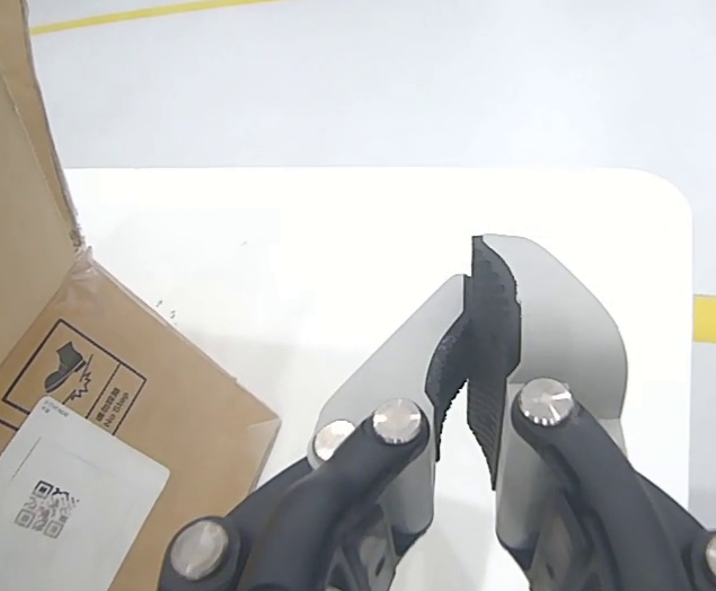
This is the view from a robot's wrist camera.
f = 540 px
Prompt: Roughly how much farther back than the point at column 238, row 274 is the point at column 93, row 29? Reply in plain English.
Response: Roughly 230.5 centimeters.

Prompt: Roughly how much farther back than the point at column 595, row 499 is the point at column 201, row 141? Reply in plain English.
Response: Roughly 173.9 centimeters.

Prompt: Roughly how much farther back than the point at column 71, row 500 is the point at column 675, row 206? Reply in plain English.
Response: Roughly 9.6 centimeters.

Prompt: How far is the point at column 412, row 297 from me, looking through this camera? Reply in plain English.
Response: Estimated at 36.2 centimeters.

